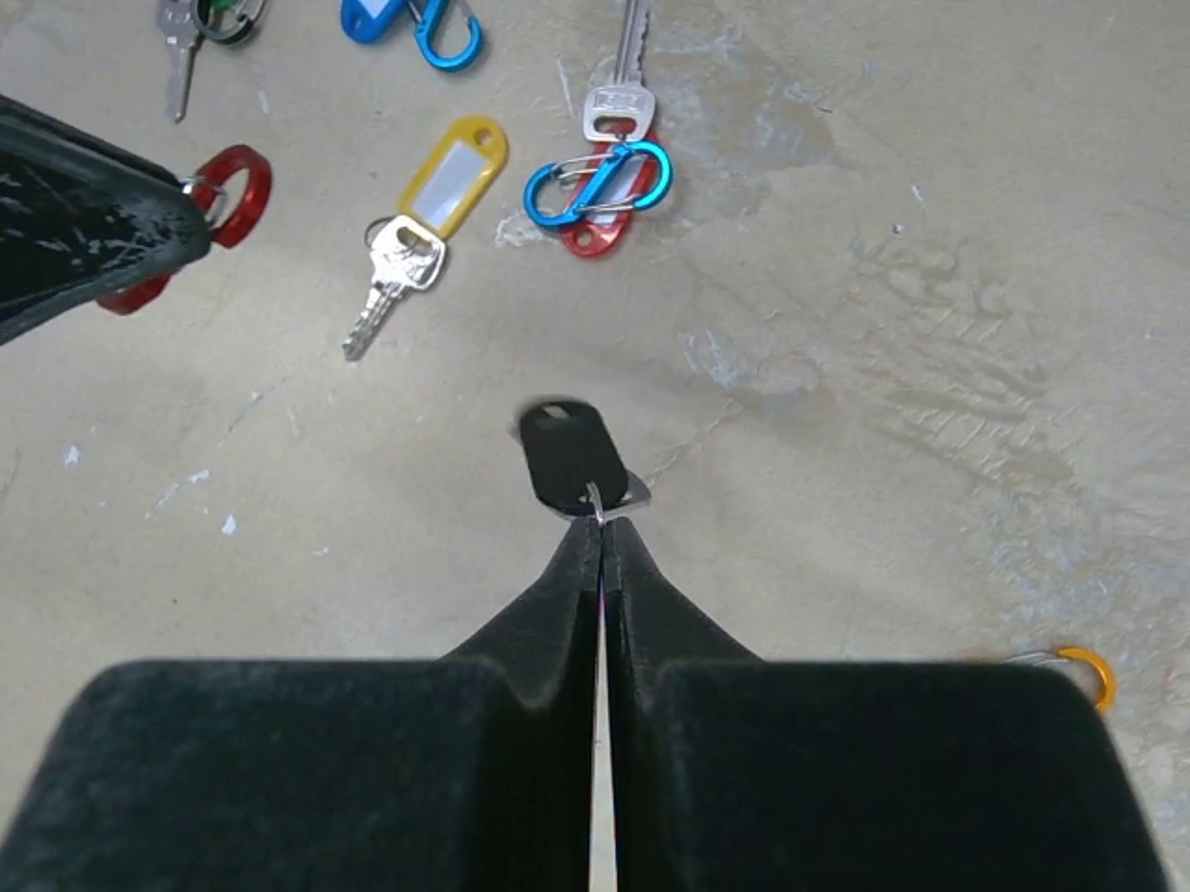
<question>For a time-of-flight sensor at the lens, would the black-tagged key at (571,454) or the blue clip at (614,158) return its echo earlier? Answer the blue clip or the black-tagged key at (571,454).</question>
<answer>the black-tagged key</answer>
<question>Would the camera flash's light be stronger by the time it reached the yellow tag at (469,157) than at the black-tagged key at (571,454)?</question>
<answer>no</answer>
